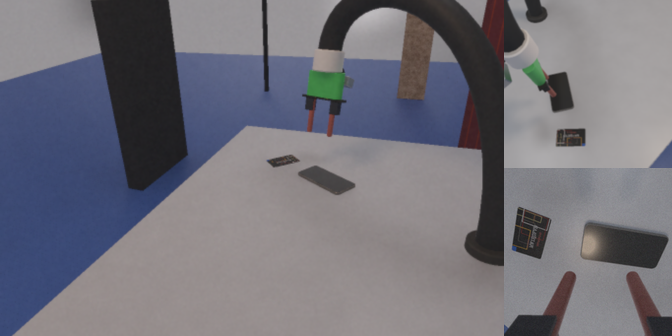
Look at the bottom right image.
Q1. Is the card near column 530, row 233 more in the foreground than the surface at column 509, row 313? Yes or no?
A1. yes

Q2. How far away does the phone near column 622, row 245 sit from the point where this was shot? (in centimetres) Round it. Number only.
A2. 23

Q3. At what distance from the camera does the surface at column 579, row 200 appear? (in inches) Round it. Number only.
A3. 8

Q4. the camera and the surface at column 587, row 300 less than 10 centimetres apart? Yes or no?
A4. no

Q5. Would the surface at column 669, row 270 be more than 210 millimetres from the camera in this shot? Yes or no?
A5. yes

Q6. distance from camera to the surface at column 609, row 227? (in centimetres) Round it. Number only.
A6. 22

